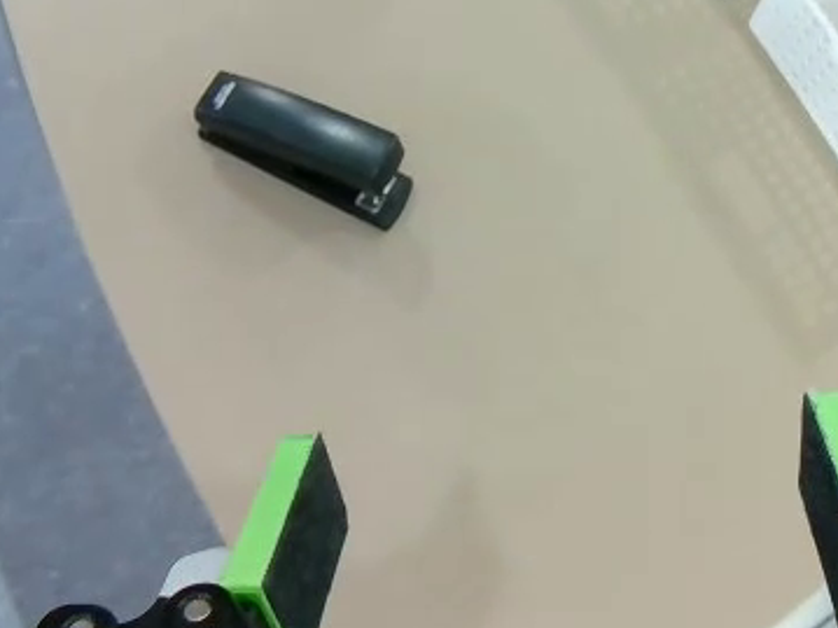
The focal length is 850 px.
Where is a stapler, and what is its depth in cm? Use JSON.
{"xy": [306, 148], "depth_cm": 40.2}
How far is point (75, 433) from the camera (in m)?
1.219
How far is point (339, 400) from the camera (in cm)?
41.9
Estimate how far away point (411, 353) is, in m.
0.433
